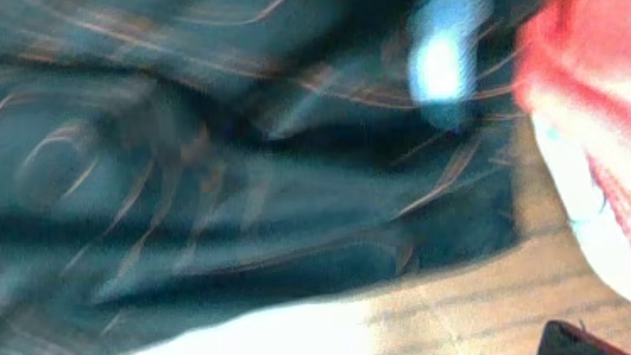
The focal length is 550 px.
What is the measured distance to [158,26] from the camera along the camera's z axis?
17.5 cm

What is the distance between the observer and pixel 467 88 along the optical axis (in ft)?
0.629

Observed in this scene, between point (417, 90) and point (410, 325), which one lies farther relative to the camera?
point (410, 325)

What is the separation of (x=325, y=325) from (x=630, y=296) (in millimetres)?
117

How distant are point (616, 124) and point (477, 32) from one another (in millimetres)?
61

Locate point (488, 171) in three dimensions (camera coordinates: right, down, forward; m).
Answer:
(0.061, -0.002, 0.202)

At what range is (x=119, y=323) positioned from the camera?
0.205 m

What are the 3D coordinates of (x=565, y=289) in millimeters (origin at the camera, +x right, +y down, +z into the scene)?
(95, 43, 220)

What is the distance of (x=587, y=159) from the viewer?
20.4 cm

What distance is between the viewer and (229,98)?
0.185 meters

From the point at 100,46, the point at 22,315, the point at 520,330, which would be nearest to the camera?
the point at 100,46

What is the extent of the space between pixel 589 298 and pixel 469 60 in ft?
0.349

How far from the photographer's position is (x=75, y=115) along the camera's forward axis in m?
0.181

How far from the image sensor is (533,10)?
187 mm

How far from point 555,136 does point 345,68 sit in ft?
0.256

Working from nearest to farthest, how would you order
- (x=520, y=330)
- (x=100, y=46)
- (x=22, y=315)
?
(x=100, y=46) → (x=22, y=315) → (x=520, y=330)

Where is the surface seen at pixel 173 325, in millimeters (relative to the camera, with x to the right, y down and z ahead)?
(-55, 57, 208)

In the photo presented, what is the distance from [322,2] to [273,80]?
3.0 centimetres

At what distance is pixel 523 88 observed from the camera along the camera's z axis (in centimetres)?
19.4

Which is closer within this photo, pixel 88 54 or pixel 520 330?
pixel 88 54

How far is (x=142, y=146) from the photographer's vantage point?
18.7 centimetres

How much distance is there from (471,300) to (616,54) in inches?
3.95

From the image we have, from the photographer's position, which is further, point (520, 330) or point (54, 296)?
point (520, 330)
